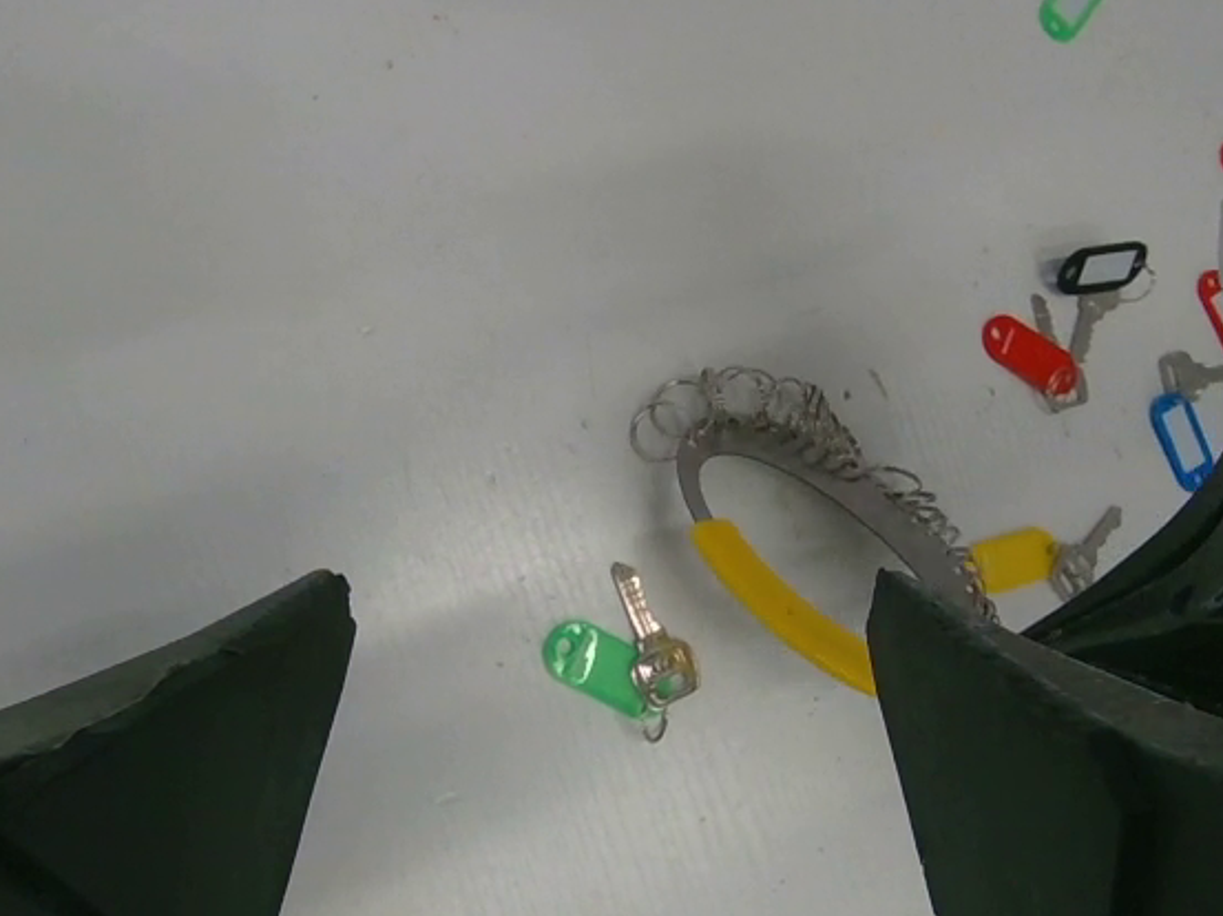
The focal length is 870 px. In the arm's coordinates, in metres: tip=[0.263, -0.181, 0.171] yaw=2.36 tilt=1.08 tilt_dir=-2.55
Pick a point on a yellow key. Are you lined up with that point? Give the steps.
Yellow key: at (1009, 556)
Spot straight below the gripper: (466, 609)
Error right in the image ≈ 0.224 m
Error up in the image ≈ 0.024 m
Image right, in the arm's axes = (cos(yaw), sin(yaw)) = (cos(2.36), sin(2.36)) = (-0.710, 0.704)
Image up, in the arm's axes = (-sin(yaw), cos(yaw)) = (-0.704, -0.710)
Move = error right · image right + error up · image up = 0.224 · (-0.710, 0.704) + 0.024 · (-0.704, -0.710) = (-0.176, 0.141) m
Target = tip + move = (0.263, -0.181) + (-0.176, 0.141) = (0.087, -0.040) m
Distance to move = √((-0.176)² + 0.141²) = 0.226 m
Lined up (within 0.02 m)? 0.226 ≥ 0.02, so no
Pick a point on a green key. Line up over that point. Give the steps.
Green key: at (607, 669)
Spot straight below the gripper: (466, 609)
Error right in the image ≈ 0.048 m
Error up in the image ≈ -0.020 m
Image right, in the arm's axes = (cos(yaw), sin(yaw)) = (cos(2.36), sin(2.36)) = (-0.710, 0.704)
Image up, in the arm's axes = (-sin(yaw), cos(yaw)) = (-0.704, -0.710)
Move = error right · image right + error up · image up = 0.048 · (-0.710, 0.704) + (-0.020) · (-0.704, -0.710) = (-0.020, 0.048) m
Target = tip + move = (0.263, -0.181) + (-0.020, 0.048) = (0.243, -0.133) m
Distance to move = √((-0.020)² + 0.048²) = 0.052 m
Lined up to begin with (within 0.02 m)? 0.052 ≥ 0.02, so no
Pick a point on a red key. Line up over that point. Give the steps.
Red key: at (1027, 352)
Spot straight below the gripper: (466, 609)
Error right in the image ≈ 0.236 m
Error up in the image ≈ 0.112 m
Image right, in the arm's axes = (cos(yaw), sin(yaw)) = (cos(2.36), sin(2.36)) = (-0.710, 0.704)
Image up, in the arm's axes = (-sin(yaw), cos(yaw)) = (-0.704, -0.710)
Move = error right · image right + error up · image up = 0.236 · (-0.710, 0.704) + 0.112 · (-0.704, -0.710) = (-0.246, 0.087) m
Target = tip + move = (0.263, -0.181) + (-0.246, 0.087) = (0.017, -0.094) m
Distance to move = √((-0.246)² + 0.087²) = 0.261 m
Lined up to begin with (within 0.02 m)? 0.261 ≥ 0.02, so no
